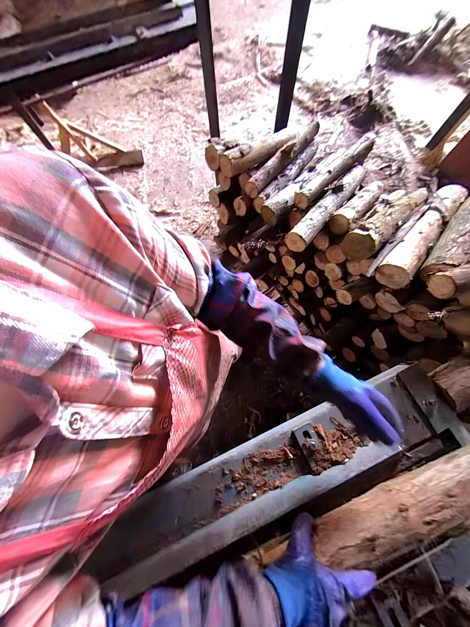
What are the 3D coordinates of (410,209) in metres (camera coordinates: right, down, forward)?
(0.611, -0.363, 0.734)

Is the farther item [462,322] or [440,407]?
[462,322]

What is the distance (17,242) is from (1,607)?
0.765 feet

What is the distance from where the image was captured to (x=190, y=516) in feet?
1.338

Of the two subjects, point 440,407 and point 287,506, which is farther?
point 440,407

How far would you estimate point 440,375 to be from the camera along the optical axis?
0.466 metres

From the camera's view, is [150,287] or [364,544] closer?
[150,287]

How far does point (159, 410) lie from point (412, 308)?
0.752 metres

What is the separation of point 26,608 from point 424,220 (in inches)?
41.89

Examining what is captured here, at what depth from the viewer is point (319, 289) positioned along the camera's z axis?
103.5cm

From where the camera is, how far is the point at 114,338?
18.4 centimetres

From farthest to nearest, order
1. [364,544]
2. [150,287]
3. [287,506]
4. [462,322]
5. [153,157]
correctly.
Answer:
[153,157], [462,322], [287,506], [364,544], [150,287]

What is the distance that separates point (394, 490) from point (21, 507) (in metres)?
0.506

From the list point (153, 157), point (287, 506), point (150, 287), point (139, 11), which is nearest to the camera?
point (150, 287)

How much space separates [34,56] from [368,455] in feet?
6.680

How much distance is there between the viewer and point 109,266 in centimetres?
17.5

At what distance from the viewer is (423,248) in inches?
24.37

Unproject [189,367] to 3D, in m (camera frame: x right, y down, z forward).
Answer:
(-0.056, 0.067, 0.261)

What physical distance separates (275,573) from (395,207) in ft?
3.272

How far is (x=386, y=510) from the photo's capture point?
34.4cm

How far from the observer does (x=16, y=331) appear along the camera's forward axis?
106 millimetres

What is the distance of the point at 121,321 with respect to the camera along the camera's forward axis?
188 mm

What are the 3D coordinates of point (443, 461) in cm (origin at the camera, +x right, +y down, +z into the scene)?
(37.8, 26.8, 38.2)
